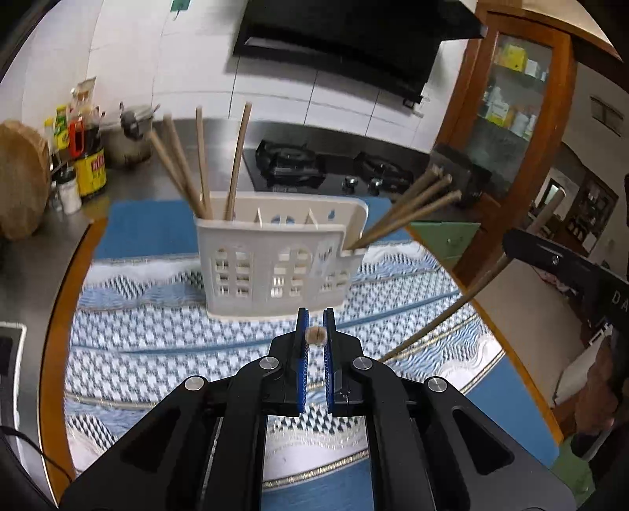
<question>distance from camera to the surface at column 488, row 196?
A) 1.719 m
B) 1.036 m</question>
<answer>B</answer>
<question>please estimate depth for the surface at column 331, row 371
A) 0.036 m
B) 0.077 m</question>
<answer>B</answer>
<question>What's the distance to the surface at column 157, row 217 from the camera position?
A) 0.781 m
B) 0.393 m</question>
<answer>B</answer>
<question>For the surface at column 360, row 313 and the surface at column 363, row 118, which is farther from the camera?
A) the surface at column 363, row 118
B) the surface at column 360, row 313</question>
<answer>A</answer>
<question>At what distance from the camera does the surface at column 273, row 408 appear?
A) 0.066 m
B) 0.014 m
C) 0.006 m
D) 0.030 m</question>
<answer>A</answer>
